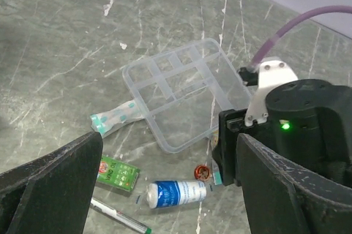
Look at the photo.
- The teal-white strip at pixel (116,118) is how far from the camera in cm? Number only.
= 41.8
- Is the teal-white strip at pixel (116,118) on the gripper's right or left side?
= left
